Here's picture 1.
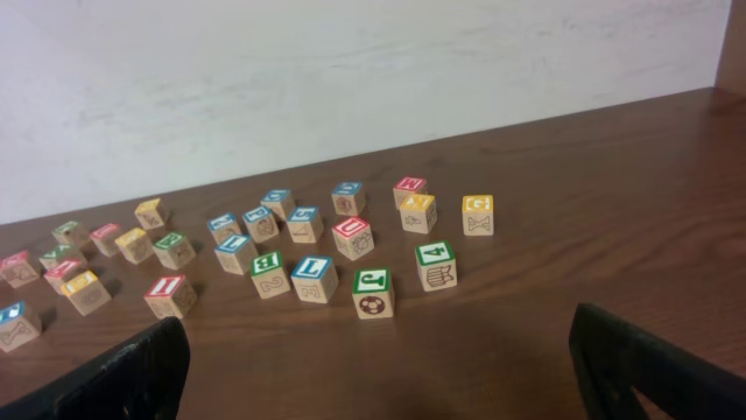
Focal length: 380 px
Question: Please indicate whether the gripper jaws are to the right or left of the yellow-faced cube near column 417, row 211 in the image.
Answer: Left.

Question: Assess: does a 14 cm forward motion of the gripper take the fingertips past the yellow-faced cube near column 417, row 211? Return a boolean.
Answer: False

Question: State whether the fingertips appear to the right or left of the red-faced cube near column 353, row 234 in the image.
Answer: Right.

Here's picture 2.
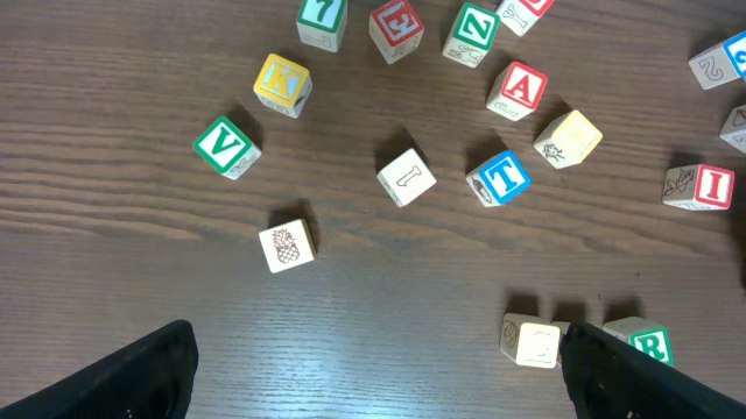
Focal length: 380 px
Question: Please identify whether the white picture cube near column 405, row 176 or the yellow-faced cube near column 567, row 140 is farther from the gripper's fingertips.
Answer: The yellow-faced cube.

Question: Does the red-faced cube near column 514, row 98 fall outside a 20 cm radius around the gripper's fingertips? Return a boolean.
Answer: True

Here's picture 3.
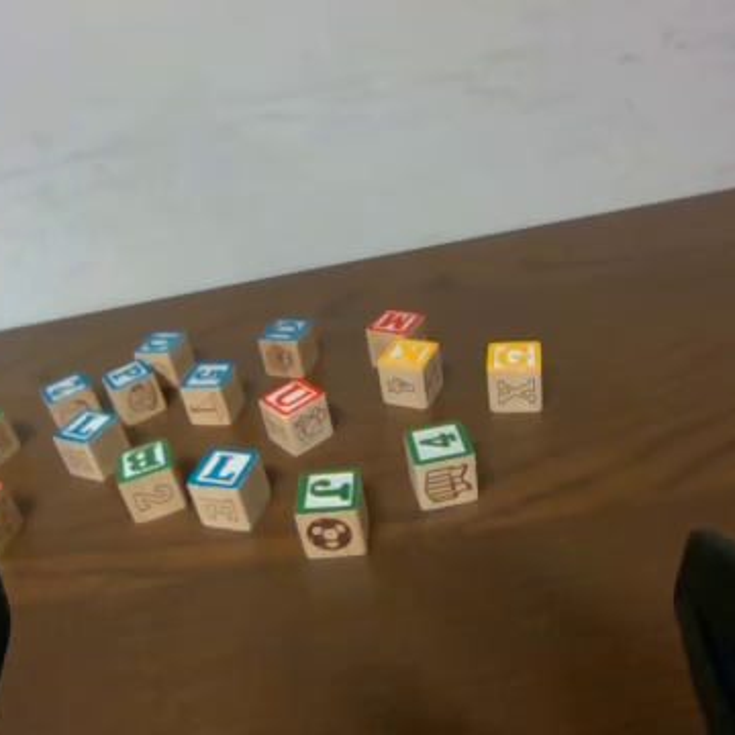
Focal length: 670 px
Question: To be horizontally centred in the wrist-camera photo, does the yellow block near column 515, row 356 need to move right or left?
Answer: Left.

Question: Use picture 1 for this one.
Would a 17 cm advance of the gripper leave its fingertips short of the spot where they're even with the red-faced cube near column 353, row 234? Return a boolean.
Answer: True

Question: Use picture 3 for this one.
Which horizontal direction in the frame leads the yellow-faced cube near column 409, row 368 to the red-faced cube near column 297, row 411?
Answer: Left.

